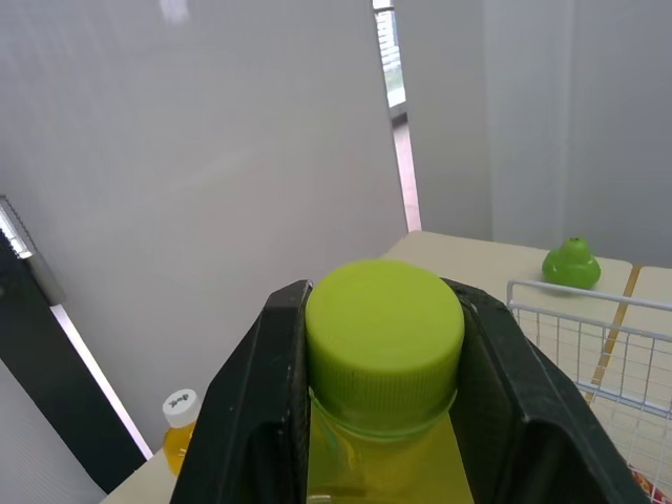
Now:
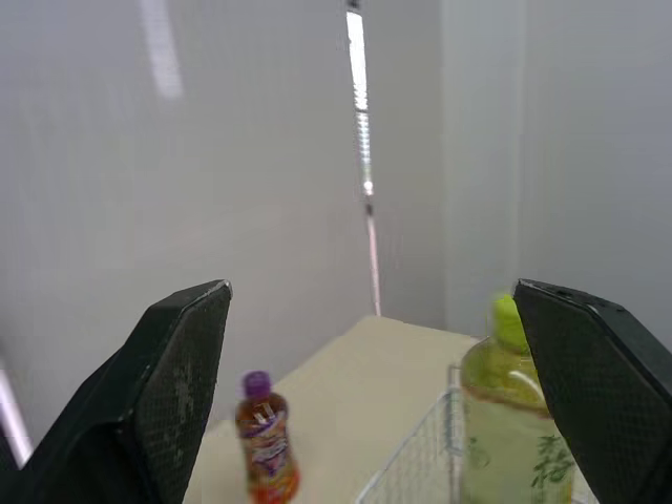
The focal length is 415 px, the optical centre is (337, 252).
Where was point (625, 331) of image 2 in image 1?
on the gripper
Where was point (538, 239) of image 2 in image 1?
[593, 138]
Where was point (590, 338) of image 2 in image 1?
on the gripper
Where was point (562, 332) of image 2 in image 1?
on the gripper
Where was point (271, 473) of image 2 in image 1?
hidden
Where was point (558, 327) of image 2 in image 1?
on the gripper
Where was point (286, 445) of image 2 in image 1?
hidden
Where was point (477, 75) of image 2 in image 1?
out of view
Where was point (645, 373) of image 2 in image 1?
on the gripper
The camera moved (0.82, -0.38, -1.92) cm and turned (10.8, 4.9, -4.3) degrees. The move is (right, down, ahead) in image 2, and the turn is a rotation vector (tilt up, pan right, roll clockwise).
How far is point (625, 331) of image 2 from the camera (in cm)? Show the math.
In image 1: it moves with the camera, so can't triangulate
Estimated depth ≈ 6.9 cm
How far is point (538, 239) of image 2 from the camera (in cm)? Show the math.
In image 1: (593, 138)
Lens distortion: small
Corrected for the turn = (593, 138) rotated by (-10.8, -4.9, 4.3) degrees = (544, 239)
Parallax in x = 544 - 538 = 6 px, too small to triangulate
Estimated depth ≈ 86.5 cm
